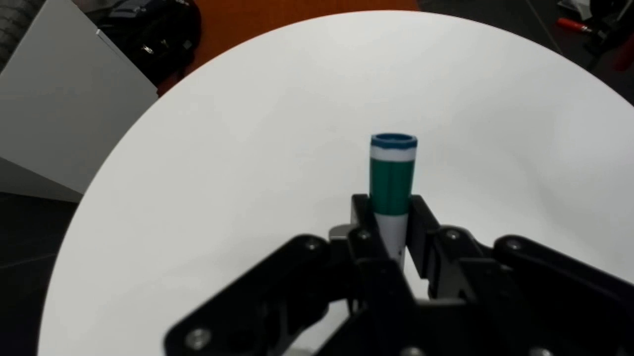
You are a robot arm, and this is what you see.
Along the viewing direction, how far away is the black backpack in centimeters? 133.0
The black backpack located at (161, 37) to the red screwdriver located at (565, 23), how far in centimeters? 141.7
